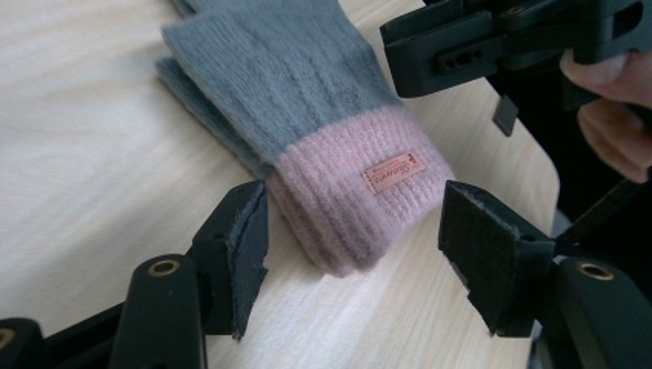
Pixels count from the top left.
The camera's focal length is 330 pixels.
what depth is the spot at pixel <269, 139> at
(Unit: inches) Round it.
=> 5 in
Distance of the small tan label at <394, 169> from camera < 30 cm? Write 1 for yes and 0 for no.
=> 1
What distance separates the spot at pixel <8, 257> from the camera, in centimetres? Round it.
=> 10 cm
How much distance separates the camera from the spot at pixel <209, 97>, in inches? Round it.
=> 5 in
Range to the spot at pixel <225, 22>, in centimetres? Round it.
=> 15 cm
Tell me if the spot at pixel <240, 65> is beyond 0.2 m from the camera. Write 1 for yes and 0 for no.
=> 0
